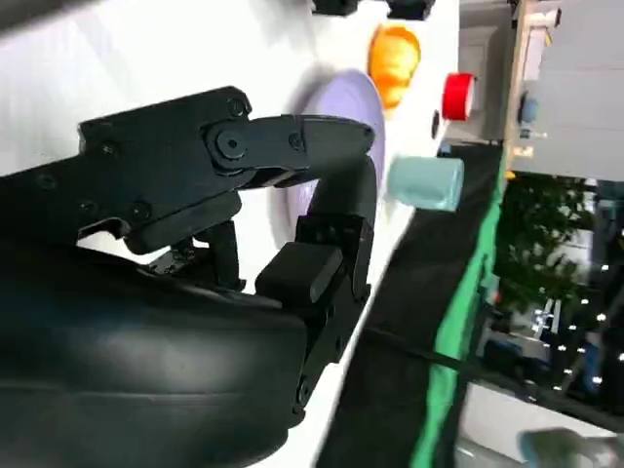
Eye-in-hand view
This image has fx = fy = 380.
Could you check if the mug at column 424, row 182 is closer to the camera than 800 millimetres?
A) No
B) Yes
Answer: B)
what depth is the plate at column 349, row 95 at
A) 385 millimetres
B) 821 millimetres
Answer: A)
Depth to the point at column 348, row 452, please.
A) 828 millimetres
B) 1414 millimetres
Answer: A)
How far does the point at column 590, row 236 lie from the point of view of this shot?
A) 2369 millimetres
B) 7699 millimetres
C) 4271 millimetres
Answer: C)
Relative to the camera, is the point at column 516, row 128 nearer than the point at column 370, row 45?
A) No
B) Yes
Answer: A)
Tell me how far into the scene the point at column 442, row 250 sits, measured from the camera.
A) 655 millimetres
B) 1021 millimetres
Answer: B)
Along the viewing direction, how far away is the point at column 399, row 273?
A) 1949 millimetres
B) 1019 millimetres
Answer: B)
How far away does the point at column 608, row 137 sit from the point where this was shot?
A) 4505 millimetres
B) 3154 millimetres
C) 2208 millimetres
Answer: C)
